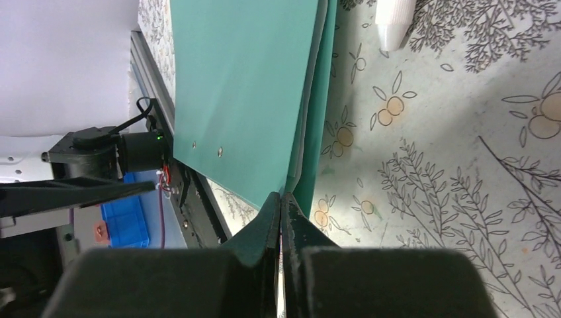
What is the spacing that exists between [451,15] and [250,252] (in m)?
0.12

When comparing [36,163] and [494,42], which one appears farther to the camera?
[36,163]

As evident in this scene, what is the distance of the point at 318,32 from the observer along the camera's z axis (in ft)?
0.50

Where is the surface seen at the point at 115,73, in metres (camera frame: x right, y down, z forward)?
(-0.387, -0.205, 0.655)

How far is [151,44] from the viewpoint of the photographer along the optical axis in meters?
0.49

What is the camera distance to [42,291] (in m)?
0.20

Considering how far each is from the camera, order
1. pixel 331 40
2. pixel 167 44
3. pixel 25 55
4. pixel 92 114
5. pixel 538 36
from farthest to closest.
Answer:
pixel 92 114 > pixel 25 55 > pixel 167 44 > pixel 331 40 > pixel 538 36

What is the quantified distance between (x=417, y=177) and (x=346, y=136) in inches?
1.91

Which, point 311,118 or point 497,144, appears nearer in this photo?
point 497,144

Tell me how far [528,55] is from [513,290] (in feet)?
0.29

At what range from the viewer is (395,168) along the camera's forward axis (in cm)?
14.7

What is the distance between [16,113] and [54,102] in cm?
7.4

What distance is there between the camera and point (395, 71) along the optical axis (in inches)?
5.51

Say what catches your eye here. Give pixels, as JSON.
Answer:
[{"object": "teal folder", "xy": [241, 86]}]

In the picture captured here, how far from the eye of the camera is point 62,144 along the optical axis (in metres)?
0.37

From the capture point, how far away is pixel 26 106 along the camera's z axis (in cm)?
61.1

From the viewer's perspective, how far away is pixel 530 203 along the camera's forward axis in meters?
0.10

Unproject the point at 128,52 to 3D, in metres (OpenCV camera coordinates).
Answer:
(-0.346, -0.247, 0.635)
